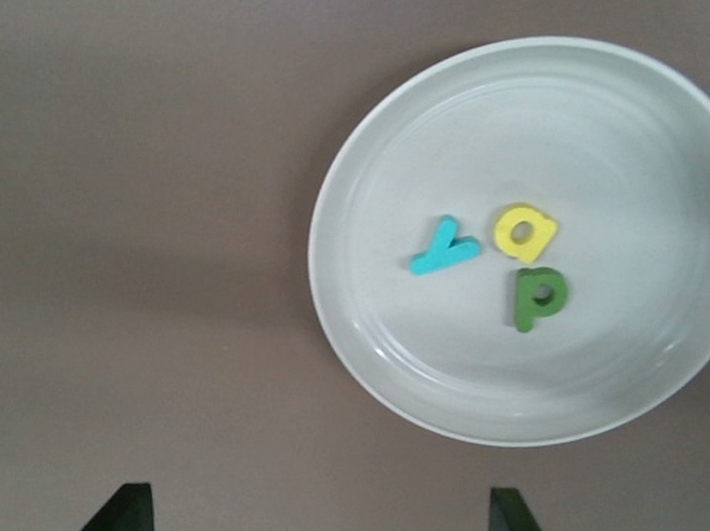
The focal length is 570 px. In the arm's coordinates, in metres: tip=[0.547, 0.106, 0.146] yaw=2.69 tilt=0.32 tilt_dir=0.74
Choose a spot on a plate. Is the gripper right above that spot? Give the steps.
Plate: pixel (582, 130)
Going straight down, the gripper lands at: (372, 298)
Offset right in the image: about 0.094 m
Offset up in the image: about 0.084 m
Image right, in the arm's axes = (cos(yaw), sin(yaw)) = (cos(2.69), sin(2.69)) = (-0.900, 0.436)
Image up, in the arm's axes = (-sin(yaw), cos(yaw)) = (-0.436, -0.900)
Move = offset right * image right + offset up * image up = 0.094 * (-0.900, 0.436) + 0.084 * (-0.436, -0.900) = (-0.121, -0.035) m
Goal = tip + move = (0.547, 0.106) + (-0.121, -0.035) = (0.426, 0.071) m
Length of the move = sqrt((-0.121)^2 + (-0.035)^2) = 0.126 m
Lined up (within 0.02 m)? 0.126 >= 0.02, so no
